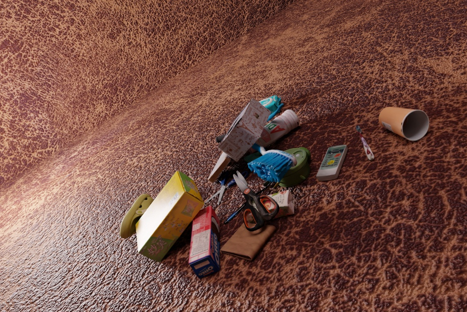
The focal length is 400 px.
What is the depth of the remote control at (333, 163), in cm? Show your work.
Edges: (339, 145), (325, 180)
Physical span parallel to the image plane: about 10.3 cm
Apparent span = sqrt((339 - 325)^2 + (180 - 145)^2) = 38 px
Distance = focal length * physical span / apparent span = 400 * 10.3 / 38 = 108.4 cm
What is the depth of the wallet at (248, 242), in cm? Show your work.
Edges: (220, 250), (275, 228)
Physical span parallel to the image plane: about 14.3 cm
Apparent span = sqrt((275 - 220)^2 + (250 - 228)^2) = 59 px
Distance = focal length * physical span / apparent span = 400 * 14.3 / 59 = 96.9 cm
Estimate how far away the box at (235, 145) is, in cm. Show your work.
Edges: (265, 107), (208, 179)
Physical span parallel to the image plane: about 29.5 cm
Apparent span = sqrt((265 - 208)^2 + (179 - 107)^2) = 92 px
Distance = focal length * physical span / apparent span = 400 * 29.5 / 92 = 128.3 cm
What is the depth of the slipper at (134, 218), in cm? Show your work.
Edges: (146, 193), (122, 237)
Physical span parallel to the image plane: about 15.7 cm
Apparent span = sqrt((146 - 122)^2 + (237 - 193)^2) = 50 px
Distance = focal length * physical span / apparent span = 400 * 15.7 / 50 = 125.6 cm
